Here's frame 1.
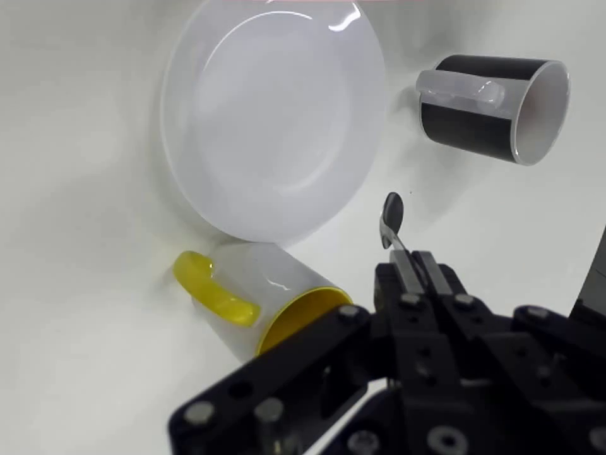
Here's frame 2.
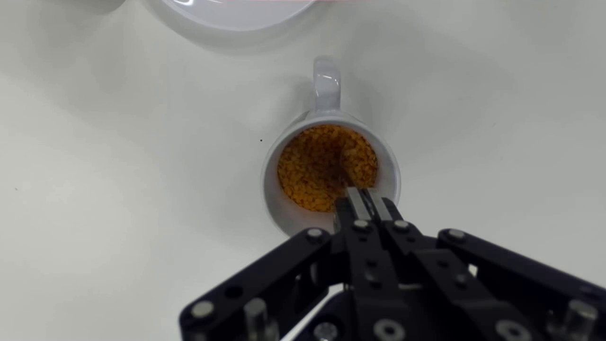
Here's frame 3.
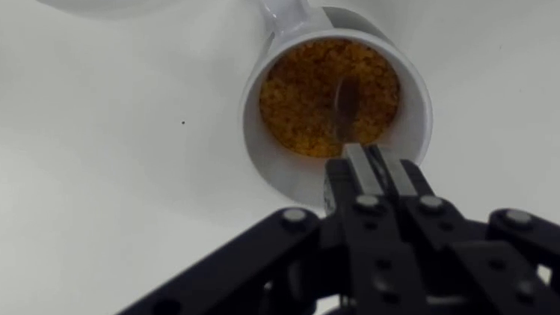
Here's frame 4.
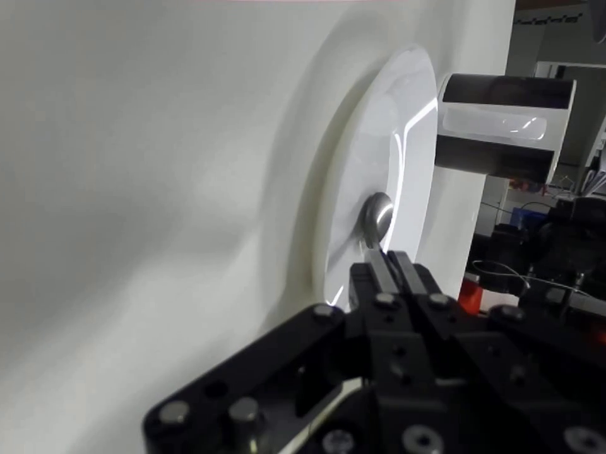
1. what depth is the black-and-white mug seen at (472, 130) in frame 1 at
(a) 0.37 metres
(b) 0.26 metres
a
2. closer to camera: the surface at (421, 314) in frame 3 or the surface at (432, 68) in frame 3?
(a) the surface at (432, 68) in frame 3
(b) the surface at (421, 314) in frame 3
b
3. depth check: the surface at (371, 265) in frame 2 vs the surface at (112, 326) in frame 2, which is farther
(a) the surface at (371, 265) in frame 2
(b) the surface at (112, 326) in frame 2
b
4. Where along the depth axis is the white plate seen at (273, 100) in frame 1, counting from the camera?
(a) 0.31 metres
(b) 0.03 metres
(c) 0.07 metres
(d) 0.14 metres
a
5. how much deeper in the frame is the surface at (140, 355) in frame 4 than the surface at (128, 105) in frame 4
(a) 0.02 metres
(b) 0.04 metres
a
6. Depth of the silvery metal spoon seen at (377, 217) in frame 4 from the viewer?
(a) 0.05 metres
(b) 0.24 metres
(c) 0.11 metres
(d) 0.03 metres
b
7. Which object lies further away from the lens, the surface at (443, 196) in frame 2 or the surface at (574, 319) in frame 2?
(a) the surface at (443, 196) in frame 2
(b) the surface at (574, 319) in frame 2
a
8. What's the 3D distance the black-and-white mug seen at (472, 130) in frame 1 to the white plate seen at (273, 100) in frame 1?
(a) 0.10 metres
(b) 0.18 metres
b
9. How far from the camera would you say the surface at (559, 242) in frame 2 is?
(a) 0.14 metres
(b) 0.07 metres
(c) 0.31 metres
c
